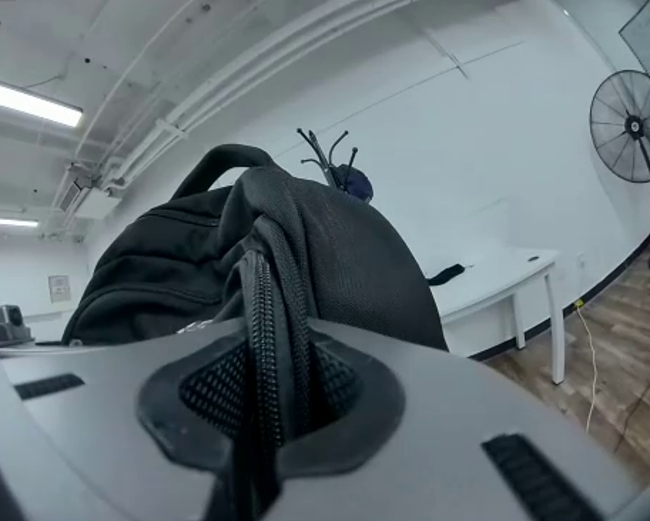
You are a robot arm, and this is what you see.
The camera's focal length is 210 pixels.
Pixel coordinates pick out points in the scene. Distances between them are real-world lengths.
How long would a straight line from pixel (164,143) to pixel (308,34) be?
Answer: 175.6 centimetres
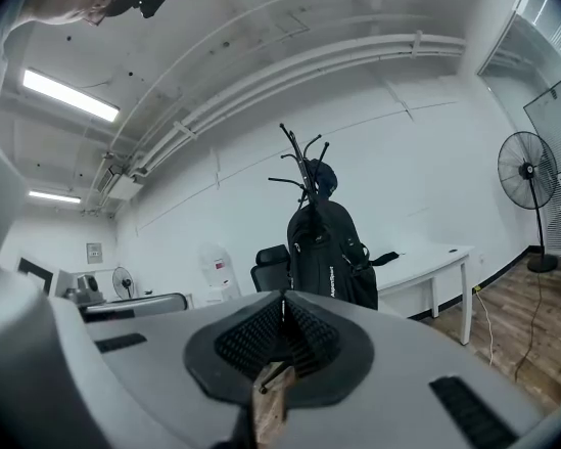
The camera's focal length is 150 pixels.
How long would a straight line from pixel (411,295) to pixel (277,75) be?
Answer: 253.3 centimetres
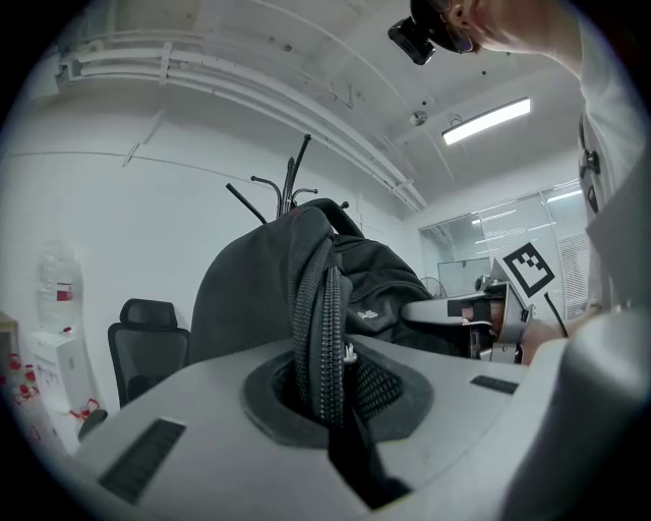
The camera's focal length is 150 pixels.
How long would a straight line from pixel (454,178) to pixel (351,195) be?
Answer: 201.0 centimetres
